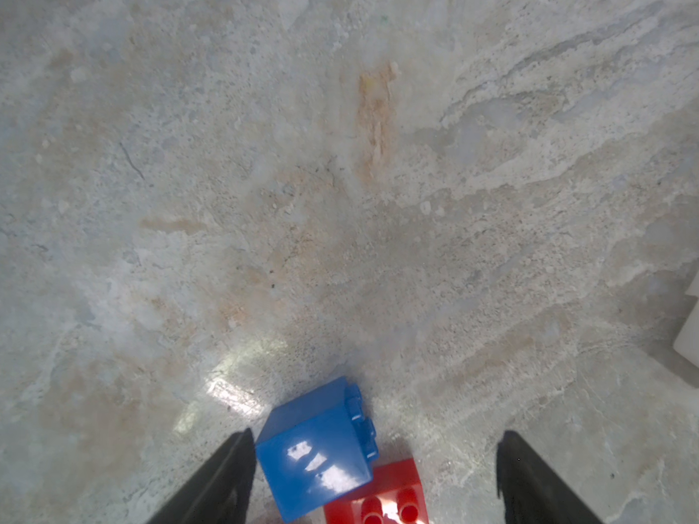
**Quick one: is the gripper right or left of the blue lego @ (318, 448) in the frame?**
Right.

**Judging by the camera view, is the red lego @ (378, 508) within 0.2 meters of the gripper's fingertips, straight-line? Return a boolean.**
True

